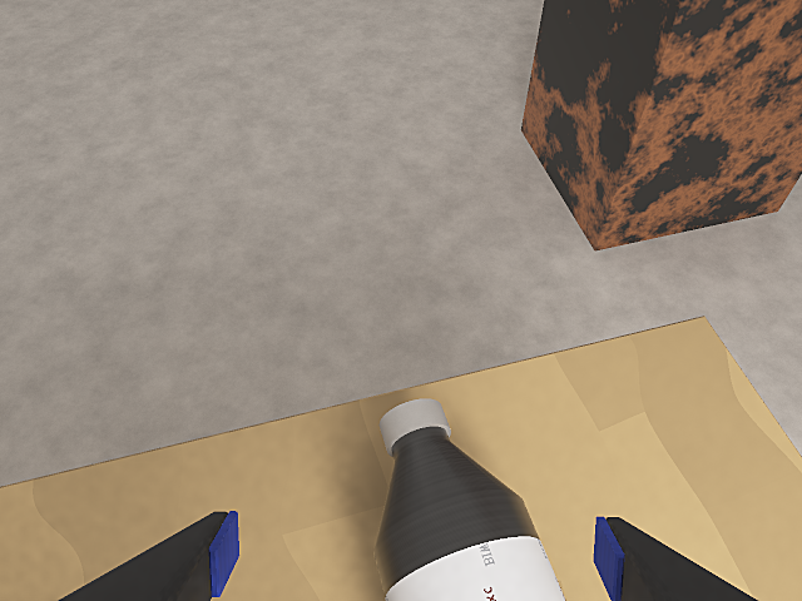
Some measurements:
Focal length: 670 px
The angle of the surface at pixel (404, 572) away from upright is 40°.
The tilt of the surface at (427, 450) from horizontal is 29°.
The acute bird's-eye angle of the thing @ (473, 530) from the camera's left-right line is 73°.
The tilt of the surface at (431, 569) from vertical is 61°.
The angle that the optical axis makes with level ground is 52°.
